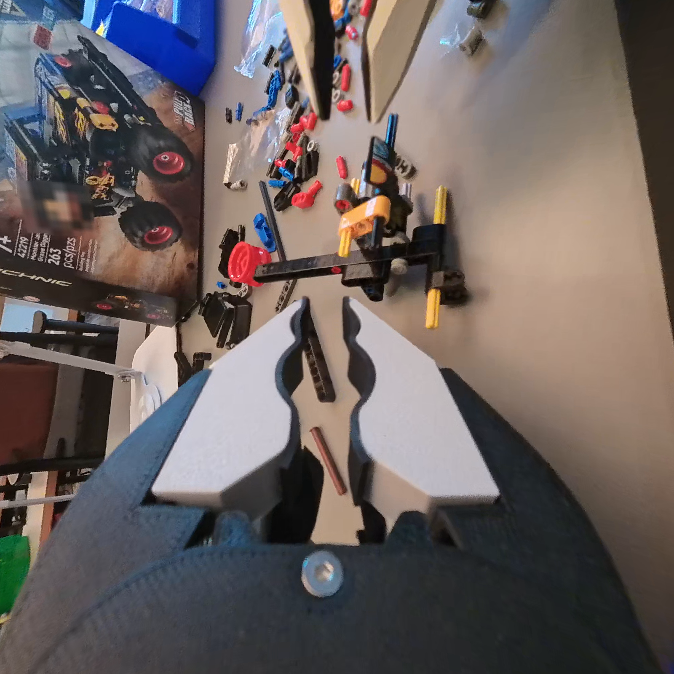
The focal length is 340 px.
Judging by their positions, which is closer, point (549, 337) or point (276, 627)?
point (276, 627)

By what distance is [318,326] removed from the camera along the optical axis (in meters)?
0.21

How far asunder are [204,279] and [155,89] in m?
0.21

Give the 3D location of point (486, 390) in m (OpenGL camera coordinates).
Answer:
(0.059, -0.022, -0.138)

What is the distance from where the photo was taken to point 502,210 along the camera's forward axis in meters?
0.14

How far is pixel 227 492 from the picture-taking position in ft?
0.21

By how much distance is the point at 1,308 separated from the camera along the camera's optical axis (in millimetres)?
311

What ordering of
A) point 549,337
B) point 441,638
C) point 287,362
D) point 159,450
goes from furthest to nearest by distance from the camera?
point 549,337, point 287,362, point 159,450, point 441,638

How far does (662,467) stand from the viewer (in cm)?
10.1

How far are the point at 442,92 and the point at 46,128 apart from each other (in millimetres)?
318

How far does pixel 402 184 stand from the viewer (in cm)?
18.0

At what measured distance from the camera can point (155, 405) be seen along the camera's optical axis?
0.38 meters

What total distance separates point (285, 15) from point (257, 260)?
0.501ft

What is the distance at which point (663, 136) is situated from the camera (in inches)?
3.94

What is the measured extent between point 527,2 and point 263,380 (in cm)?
19.0

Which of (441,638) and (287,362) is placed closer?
(441,638)

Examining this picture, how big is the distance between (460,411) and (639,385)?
0.07 m

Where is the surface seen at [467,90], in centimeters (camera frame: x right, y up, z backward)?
(6.0, 11.5, -16.1)

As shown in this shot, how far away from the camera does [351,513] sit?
177 mm

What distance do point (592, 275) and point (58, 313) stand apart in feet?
6.37

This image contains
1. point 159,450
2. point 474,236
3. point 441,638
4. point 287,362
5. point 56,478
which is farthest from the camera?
point 56,478

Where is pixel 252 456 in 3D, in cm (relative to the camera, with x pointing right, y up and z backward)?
(-1.8, -2.5, -7.0)
